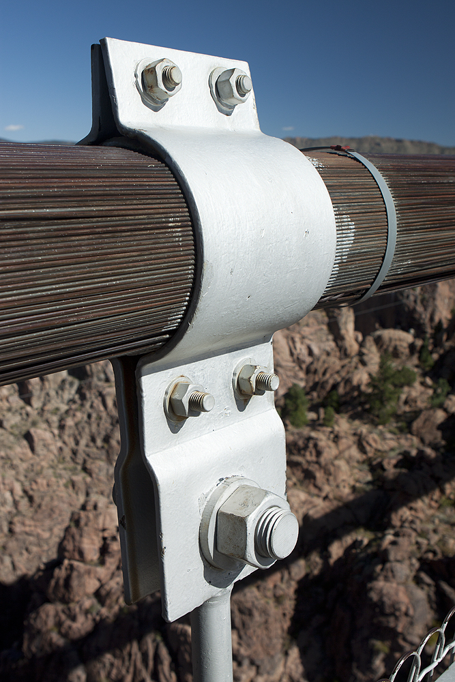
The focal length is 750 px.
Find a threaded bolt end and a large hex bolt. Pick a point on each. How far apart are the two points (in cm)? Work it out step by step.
Threaded bolt end: pixel (276, 533), depth ~ 100.3 cm
Large hex bolt: pixel (256, 527), depth ~ 99.2 cm
Offset in the image plane ~ 3.0 cm
Depth offset = 100.3 - 99.2 = 1.1 cm
Straight-line distance = sqrt(offset in the image plane**2 + depth offset**2) = sqrt(3.0**2 + 1.1**2) = 3.2 cm
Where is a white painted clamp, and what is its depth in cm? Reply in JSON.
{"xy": [222, 316], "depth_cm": 90.0}
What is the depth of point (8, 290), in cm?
72.4
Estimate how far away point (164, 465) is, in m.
0.97
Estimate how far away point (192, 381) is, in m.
1.00
